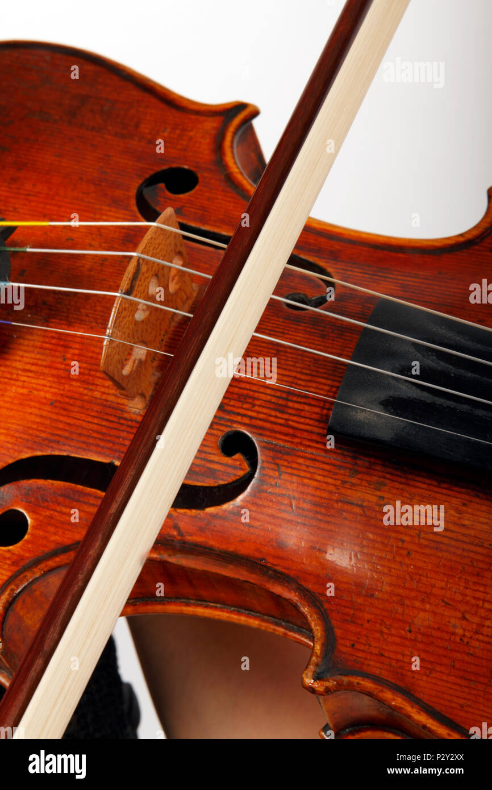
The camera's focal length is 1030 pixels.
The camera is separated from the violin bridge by 20.9 centimeters.
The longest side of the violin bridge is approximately 3.9 centimeters.
